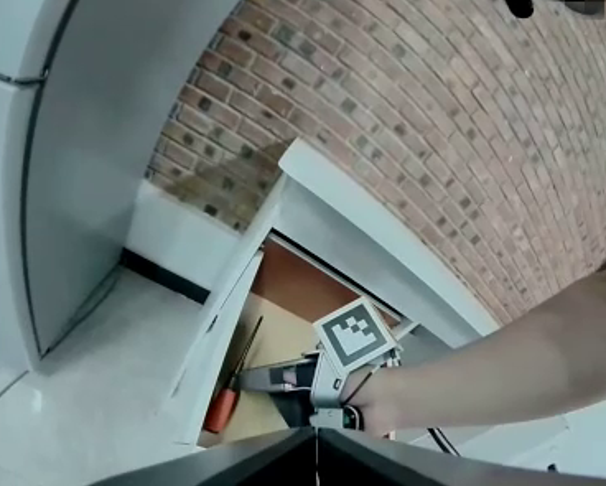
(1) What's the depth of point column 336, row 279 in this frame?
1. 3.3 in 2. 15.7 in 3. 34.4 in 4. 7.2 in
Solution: 2
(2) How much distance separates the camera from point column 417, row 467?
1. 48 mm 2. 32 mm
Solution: 1
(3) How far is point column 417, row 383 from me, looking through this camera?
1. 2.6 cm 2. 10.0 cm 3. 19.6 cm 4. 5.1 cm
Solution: 3
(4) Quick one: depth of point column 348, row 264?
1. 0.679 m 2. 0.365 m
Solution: 2
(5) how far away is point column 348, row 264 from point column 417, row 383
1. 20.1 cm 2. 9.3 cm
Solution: 1
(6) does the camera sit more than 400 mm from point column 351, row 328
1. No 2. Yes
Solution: 1
